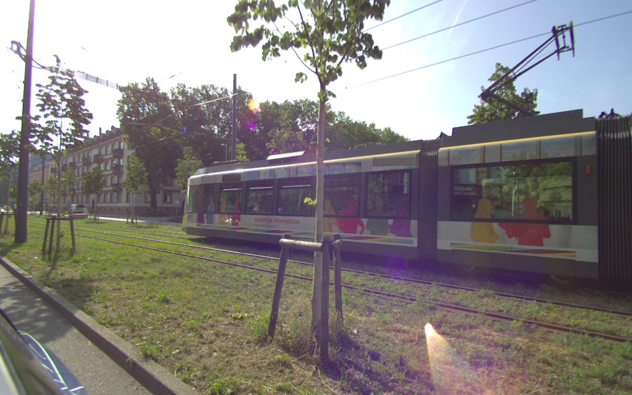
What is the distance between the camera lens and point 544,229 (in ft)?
21.5

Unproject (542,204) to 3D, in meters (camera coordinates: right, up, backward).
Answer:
(4.58, -0.14, -6.72)

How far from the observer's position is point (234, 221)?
12931 mm

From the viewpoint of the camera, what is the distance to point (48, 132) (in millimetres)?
9472

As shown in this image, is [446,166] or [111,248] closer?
[446,166]

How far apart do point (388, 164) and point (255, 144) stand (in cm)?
5335

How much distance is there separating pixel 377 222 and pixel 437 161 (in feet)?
7.20

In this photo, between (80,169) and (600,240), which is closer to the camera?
(600,240)

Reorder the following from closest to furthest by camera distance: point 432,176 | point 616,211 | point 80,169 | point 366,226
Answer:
point 616,211, point 366,226, point 432,176, point 80,169

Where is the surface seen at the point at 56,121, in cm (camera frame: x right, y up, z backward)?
(-758, 217, -951)

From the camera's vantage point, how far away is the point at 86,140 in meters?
10.1

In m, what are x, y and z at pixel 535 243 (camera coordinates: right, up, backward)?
(4.37, -0.89, -6.63)

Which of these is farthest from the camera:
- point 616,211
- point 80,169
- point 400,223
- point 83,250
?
point 80,169

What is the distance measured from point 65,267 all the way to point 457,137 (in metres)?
9.92

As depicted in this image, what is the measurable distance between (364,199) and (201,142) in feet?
164

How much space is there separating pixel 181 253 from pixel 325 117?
31.7 ft

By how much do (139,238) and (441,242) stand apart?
50.1 feet

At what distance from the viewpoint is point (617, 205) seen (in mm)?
6001

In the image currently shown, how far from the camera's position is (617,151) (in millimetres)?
5958

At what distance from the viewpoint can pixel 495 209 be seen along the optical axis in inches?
282

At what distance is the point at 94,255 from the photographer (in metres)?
9.79

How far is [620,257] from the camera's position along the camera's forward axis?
5839 millimetres

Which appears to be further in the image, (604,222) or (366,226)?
(366,226)
